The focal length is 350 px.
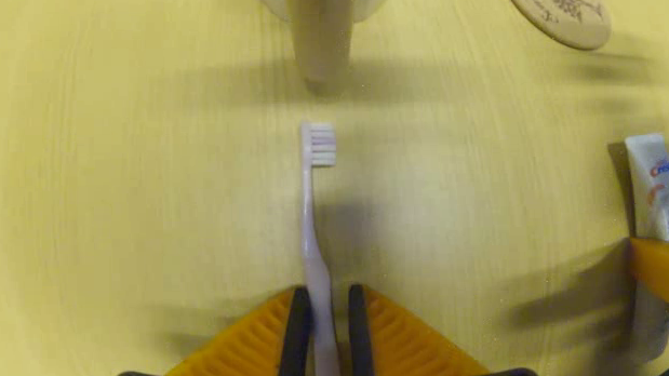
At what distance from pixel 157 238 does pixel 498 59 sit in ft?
0.668

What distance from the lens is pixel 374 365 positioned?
92 mm

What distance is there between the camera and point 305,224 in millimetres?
147

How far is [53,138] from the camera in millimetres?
148

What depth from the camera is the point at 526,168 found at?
15.7 centimetres

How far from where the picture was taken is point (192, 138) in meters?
0.151

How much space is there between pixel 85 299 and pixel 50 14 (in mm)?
221

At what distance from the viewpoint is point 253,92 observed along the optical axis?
154 millimetres

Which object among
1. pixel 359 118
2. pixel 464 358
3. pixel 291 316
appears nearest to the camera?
pixel 464 358

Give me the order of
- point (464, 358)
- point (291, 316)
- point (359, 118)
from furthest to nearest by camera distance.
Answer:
point (359, 118)
point (291, 316)
point (464, 358)

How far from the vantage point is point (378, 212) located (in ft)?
0.500

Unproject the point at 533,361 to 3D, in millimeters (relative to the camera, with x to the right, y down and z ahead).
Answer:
(111, 114, 147)

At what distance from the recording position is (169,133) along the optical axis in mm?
151

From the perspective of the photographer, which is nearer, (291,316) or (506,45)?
(291,316)

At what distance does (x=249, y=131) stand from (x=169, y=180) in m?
0.047

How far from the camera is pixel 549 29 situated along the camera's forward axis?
0.533 ft

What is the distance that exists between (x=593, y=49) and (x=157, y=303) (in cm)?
30.7

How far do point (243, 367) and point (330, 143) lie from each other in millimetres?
109

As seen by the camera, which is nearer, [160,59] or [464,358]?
[464,358]

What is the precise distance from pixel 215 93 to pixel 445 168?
0.117m

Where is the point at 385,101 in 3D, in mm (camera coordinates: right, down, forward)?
(24, -46, 157)

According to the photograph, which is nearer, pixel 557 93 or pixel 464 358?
pixel 464 358

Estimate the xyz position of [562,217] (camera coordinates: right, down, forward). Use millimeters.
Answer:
(121, 21, 155)
